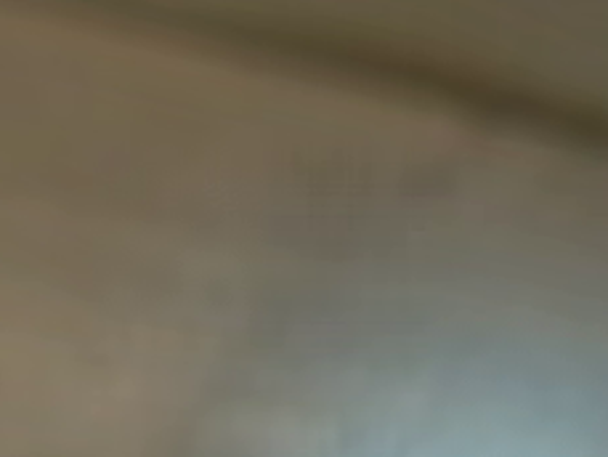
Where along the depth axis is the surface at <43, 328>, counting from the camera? Roughly 0.541 meters.
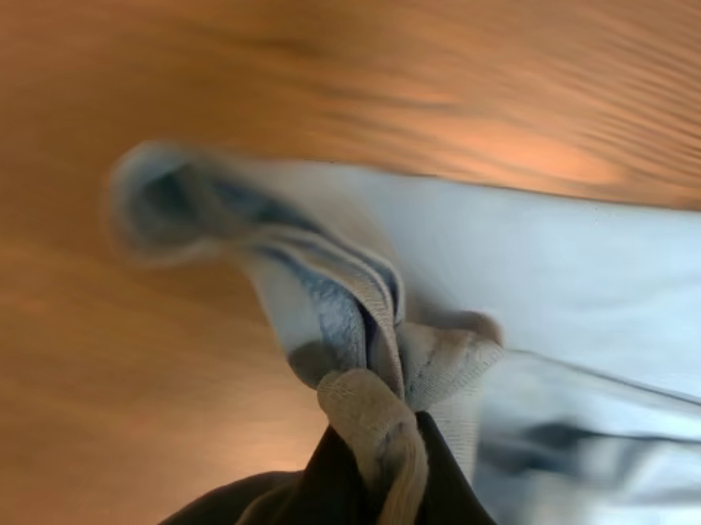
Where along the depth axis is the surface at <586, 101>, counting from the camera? Roughly 0.203 meters.
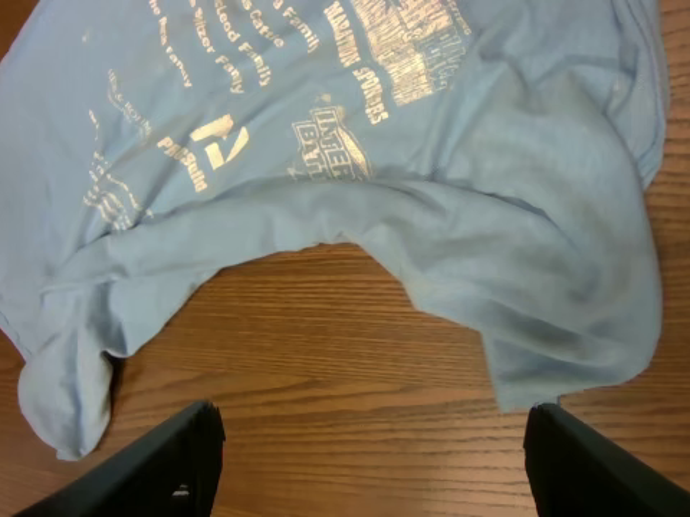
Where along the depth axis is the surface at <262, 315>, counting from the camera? Roughly 0.364 meters.
